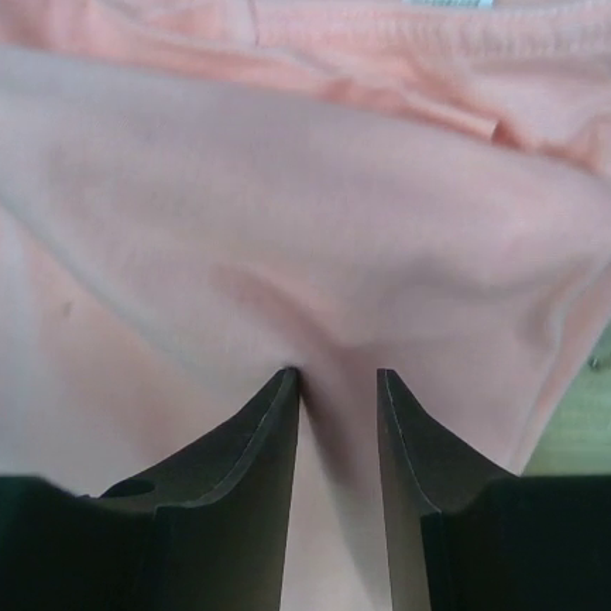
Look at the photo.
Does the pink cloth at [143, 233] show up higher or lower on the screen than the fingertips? In the photo, the pink cloth at [143, 233] appears higher than the fingertips.
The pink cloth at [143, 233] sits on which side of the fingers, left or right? My answer: left.
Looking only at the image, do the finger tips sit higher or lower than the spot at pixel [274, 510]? The finger tips are higher in the image.
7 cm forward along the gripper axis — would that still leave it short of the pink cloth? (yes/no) no
